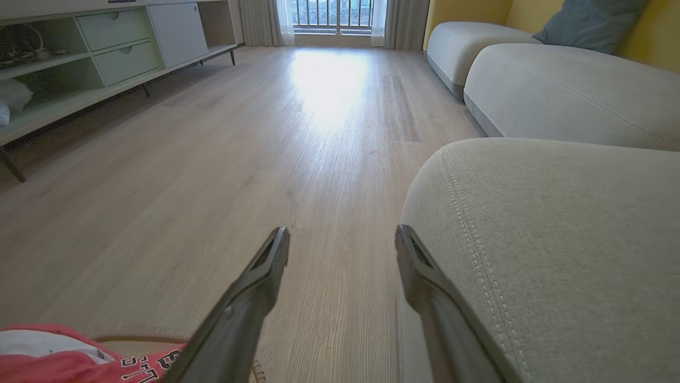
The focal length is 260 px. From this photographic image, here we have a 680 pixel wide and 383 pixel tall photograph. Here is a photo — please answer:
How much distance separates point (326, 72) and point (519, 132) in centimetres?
156.7

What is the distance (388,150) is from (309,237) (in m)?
0.535

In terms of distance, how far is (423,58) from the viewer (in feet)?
8.060

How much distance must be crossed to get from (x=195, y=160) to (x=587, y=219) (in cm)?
109.4

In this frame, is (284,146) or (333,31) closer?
(284,146)

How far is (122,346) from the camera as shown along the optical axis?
18.72 inches

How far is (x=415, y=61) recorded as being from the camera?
234.9cm

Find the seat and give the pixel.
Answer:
[558, 240]

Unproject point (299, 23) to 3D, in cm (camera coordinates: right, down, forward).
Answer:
(-45.1, -193.1, 300.1)

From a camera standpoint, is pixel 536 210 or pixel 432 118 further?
pixel 432 118

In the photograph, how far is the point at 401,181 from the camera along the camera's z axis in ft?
2.931

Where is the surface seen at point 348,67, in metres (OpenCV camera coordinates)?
(0.076, -1.032, 2.192)

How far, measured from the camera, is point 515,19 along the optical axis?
1852 mm

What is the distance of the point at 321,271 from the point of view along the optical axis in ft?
2.011

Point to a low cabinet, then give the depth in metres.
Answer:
[105,52], 1.127 metres

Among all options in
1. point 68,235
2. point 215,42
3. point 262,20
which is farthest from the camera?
point 262,20

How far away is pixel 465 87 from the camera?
1.319 meters

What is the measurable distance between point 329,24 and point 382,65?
4.022 ft

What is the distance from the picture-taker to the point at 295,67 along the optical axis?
7.190ft
